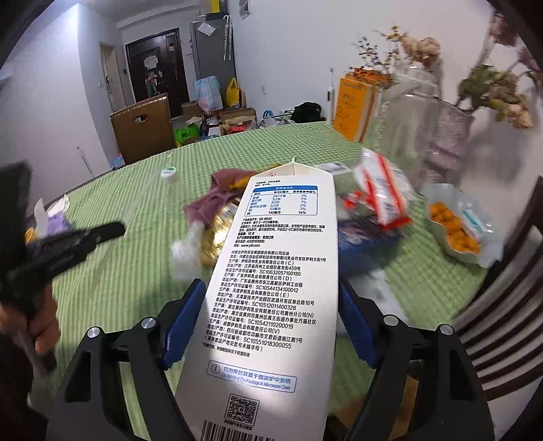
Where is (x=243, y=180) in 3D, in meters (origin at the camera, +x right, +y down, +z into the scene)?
(-0.045, -0.072, 0.338)

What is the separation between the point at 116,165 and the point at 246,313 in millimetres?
3013

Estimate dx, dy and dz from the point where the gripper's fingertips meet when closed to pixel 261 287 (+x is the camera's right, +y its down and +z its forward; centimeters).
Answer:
(-0.6, -0.5, -2.9)

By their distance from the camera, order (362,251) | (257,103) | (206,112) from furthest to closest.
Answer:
(206,112) > (257,103) > (362,251)

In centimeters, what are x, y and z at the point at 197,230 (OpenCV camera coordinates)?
(-11.1, 0.8, 30.1)

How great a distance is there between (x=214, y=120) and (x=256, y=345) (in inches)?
104.34

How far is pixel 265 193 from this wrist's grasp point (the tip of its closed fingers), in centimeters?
6.2

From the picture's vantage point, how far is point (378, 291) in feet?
0.820

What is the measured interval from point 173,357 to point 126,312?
275 millimetres

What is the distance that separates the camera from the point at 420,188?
1.286ft

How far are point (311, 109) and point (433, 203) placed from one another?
0.792 meters

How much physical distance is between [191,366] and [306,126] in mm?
805

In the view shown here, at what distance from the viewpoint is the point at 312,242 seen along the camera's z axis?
113 mm

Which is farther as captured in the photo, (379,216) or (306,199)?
(379,216)

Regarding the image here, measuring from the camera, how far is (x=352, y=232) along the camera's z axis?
0.831 ft

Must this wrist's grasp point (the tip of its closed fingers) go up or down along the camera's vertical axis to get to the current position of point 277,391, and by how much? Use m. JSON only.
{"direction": "down", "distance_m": 0.030}

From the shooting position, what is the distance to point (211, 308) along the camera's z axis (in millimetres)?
96

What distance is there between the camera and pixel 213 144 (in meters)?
0.637

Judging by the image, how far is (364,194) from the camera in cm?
27.0

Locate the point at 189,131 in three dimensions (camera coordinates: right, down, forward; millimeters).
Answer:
(-1004, -1154, 2268)

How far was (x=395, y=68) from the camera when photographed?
9.89 inches

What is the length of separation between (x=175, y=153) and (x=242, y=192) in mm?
415

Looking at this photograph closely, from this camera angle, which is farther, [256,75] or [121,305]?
[256,75]

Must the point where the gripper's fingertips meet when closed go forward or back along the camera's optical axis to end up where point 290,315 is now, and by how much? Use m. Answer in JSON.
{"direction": "back", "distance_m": 0.041}

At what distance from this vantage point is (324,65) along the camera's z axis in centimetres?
77.3

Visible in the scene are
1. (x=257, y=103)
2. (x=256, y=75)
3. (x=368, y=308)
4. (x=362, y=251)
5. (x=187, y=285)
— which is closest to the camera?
(x=368, y=308)
